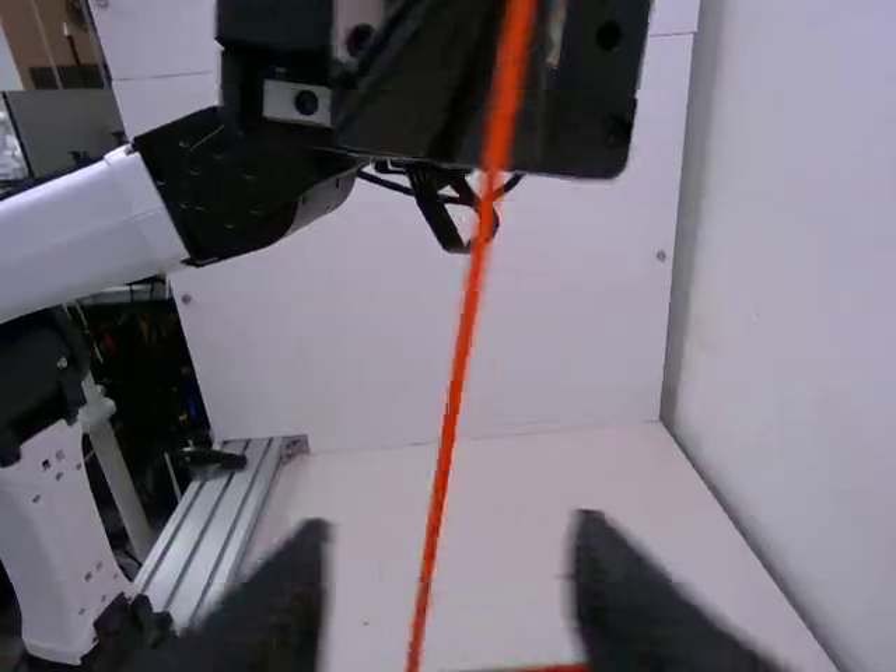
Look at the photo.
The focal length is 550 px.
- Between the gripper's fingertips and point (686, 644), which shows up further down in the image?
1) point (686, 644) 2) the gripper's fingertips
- 1)
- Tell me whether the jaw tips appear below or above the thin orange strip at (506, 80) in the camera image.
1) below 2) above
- 1)
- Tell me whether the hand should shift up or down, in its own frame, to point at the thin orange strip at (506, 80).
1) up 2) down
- 1)
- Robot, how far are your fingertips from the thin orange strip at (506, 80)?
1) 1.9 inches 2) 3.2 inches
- 2)
